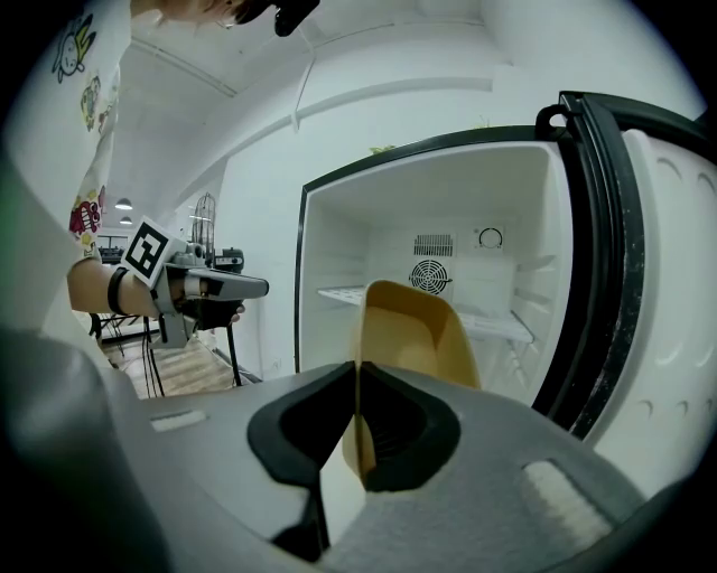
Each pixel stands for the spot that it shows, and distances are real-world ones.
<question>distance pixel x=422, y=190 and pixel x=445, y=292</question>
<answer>~8 inches.</answer>
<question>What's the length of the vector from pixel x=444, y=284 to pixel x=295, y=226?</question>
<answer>~33 inches.</answer>
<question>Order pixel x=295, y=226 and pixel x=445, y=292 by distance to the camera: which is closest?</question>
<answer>Pixel x=445, y=292.</answer>
